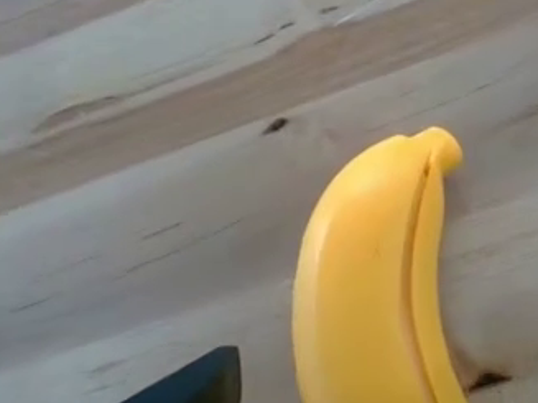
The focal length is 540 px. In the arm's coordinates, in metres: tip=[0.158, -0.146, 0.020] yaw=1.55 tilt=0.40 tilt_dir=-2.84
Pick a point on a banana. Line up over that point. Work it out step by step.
Banana: pixel (390, 395)
Spot straight below the gripper: (397, 359)
Error right in the image ≈ -0.002 m
Error up in the image ≈ -0.008 m
Image right, in the arm's axes = (cos(yaw), sin(yaw)) = (cos(1.55), sin(1.55)) = (0.021, 1.000)
Image up, in the arm's axes = (-sin(yaw), cos(yaw)) = (-1.000, 0.021)
Move = error right × image right + error up × image up = -0.002 × (0.021, 1.000) + (-0.008) × (-1.000, 0.021) = (0.008, -0.002) m
Target = tip + move = (0.158, -0.146) + (0.008, -0.002) = (0.166, -0.148) m
Distance to move = √(0.008² + (-0.002)²) = 0.008 m
Lined up before moving (within 0.02 m)? 0.008 < 0.02, so yes
